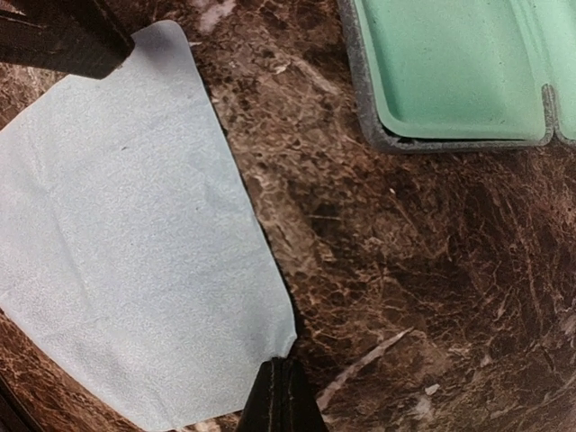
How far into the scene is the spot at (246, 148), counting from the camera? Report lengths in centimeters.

9.1 cm

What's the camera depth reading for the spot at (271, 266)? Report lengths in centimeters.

9.3 cm

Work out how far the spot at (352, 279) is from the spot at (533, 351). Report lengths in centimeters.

9.5 cm

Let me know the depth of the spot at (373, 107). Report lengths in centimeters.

7.0 cm

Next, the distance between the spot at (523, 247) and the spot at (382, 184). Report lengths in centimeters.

6.3 cm

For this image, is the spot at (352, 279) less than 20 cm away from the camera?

Yes

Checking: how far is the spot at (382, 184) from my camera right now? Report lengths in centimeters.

9.0 cm

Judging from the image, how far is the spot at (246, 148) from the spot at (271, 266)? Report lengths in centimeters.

3.6 cm

